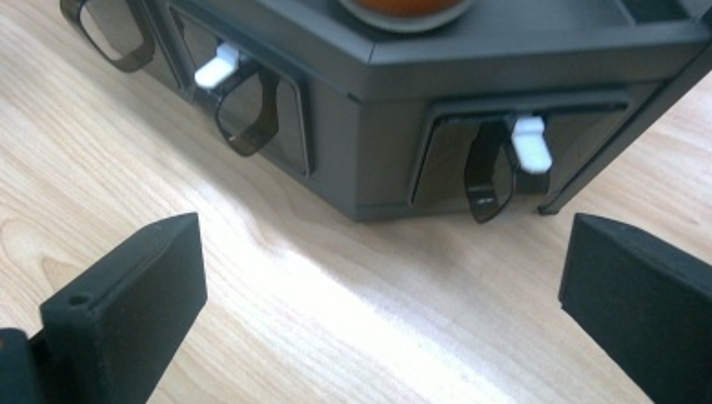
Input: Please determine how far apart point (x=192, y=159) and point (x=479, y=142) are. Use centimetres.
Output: 18.8 centimetres
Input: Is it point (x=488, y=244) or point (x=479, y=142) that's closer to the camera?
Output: point (x=479, y=142)
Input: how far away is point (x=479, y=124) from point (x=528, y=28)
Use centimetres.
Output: 4.7 centimetres
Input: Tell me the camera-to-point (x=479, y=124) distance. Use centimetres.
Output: 15.3 centimetres
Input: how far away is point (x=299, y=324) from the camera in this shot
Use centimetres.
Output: 21.7 centimetres
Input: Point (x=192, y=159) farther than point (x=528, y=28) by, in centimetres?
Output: 10.1 centimetres
